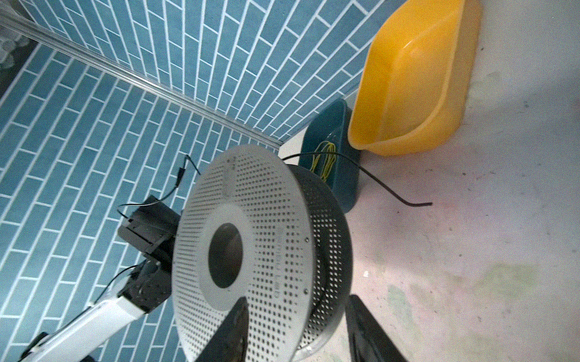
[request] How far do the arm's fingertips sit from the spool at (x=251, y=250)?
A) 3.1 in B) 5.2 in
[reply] A
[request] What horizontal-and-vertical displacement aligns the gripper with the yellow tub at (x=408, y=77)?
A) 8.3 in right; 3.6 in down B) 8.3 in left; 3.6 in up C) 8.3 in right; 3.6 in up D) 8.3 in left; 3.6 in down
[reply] C
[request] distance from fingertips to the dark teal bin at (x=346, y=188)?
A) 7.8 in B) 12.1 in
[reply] B
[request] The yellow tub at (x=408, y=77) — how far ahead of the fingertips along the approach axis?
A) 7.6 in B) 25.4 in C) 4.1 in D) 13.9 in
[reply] D
